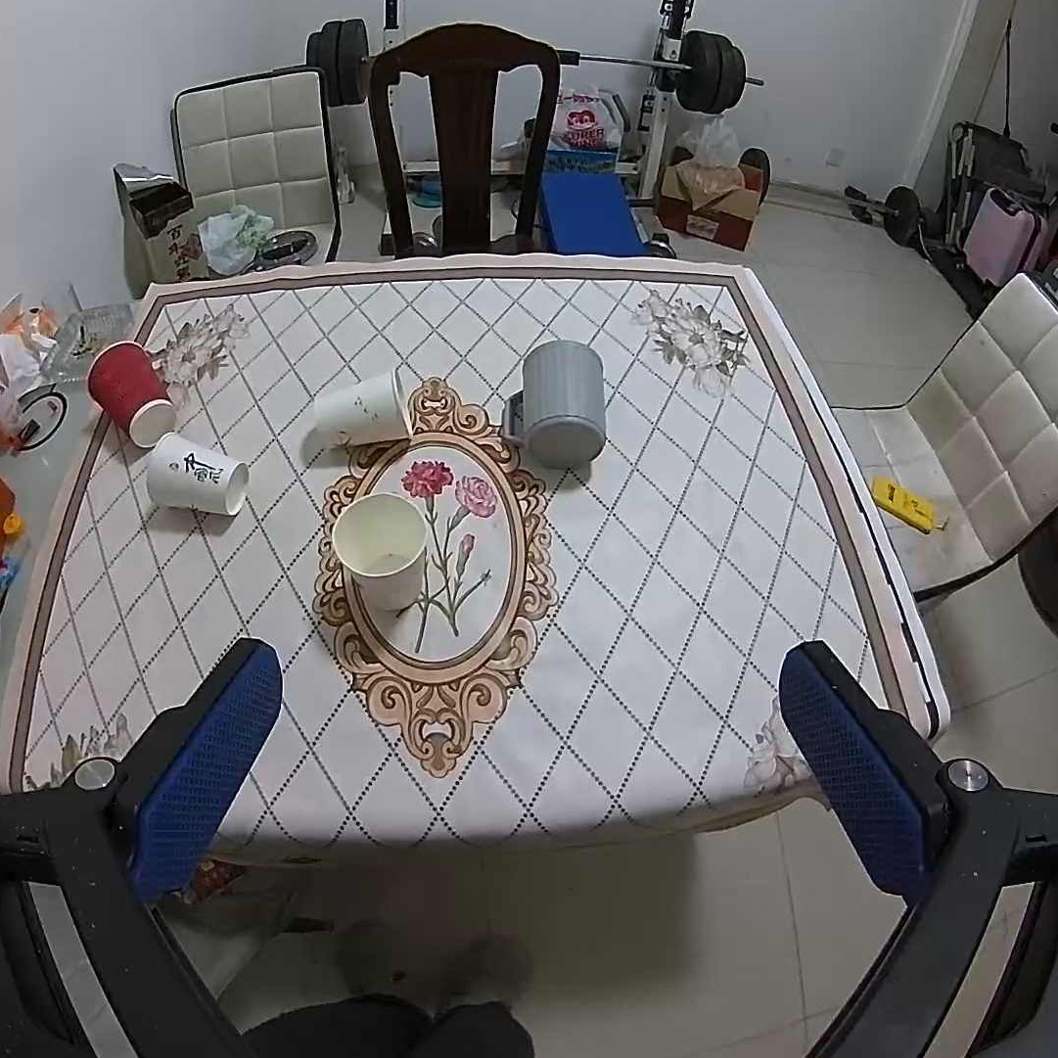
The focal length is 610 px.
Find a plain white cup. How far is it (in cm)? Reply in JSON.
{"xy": [378, 538], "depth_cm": 45.7}
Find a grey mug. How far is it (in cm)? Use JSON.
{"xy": [558, 410], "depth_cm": 54.5}
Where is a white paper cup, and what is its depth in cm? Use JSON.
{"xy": [193, 476], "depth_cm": 50.0}
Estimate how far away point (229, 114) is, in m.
1.153
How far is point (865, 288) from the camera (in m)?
2.169
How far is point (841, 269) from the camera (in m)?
2.227
